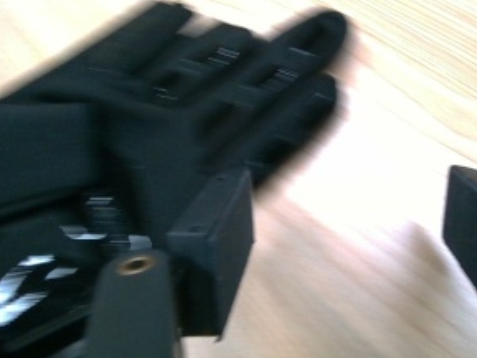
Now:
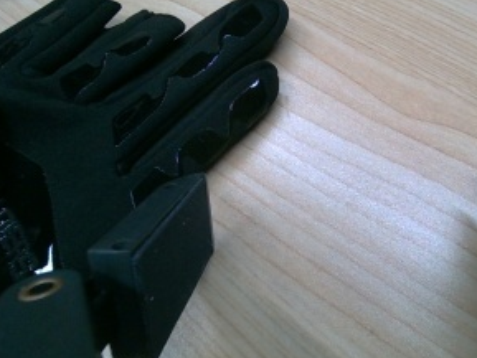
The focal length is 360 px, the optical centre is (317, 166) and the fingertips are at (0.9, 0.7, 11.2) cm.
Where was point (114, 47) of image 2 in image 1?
[196, 55]
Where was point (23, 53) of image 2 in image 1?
[117, 58]
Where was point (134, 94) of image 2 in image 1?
[212, 100]
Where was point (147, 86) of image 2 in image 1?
[223, 93]
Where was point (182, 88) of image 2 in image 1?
[253, 96]
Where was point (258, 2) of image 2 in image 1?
[321, 17]
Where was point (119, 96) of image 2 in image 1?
[200, 101]
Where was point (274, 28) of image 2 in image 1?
[335, 43]
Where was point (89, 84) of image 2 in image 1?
[174, 89]
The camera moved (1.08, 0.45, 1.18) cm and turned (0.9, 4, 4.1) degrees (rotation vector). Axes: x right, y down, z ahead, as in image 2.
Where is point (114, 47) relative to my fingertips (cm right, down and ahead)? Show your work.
Same point in image 1: (196, 55)
Lens distortion: small
Corrected for the turn = (196, 55) rotated by (-0.9, -4, -4.1) degrees = (160, 68)
Disparity in x = 160 - 114 = 46 px
Pixels from centre = 160 - 317 = -157 px
Depth = (focal length * move right - pixels from centre * move ahead) / disparity = (360 * 1.08 - (-157) * 1.18) / 46 = (388.8 - (-185.26)) / 46 = 574.06 / 46 = 12.5 cm
Right of the camera = (x - centre x) * depth / focal length = (114 - 317) * 12.5 / 360 = -7.0 cm
Down from the camera = (y - centre y) * depth / focal length = (47 - 166) * 12.5 / 360 = -4.1 cm
Offset = (right, down, depth) - fingertips = (-7.0, -4.1, 12.5) - (0.9, 0.7, 11.2) = (-7.9, -4.8, 1.3) cm
If I closed now, would that point be between the fingertips? no
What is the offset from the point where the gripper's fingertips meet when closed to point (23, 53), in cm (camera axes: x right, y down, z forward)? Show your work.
Same point in image 1: (117, 58)
Lens distortion: small
Corrected for the turn = (117, 58) rotated by (-0.9, -4, -4.1) degrees = (76, 76)
Disparity in x = 76 - 23 = 53 px
Pixels from centre = 76 - 317 = -241 px
Depth = (focal length * move right - pixels from centre * move ahead) / disparity = (360 * 1.08 - (-241) * 1.18) / 53 = (388.8 - (-284.38)) / 53 = 673.18 / 53 = 12.7 cm
Right of the camera = (x - centre x) * depth / focal length = (23 - 317) * 12.7 / 360 = -10.4 cm
Down from the camera = (y - centre y) * depth / focal length = (53 - 166) * 12.7 / 360 = -4.0 cm
Offset = (right, down, depth) - fingertips = (-10.4, -4.0, 12.7) - (0.9, 0.7, 11.2) = (-11.3, -4.7, 1.5) cm
If I closed now, would that point be between the fingertips? no
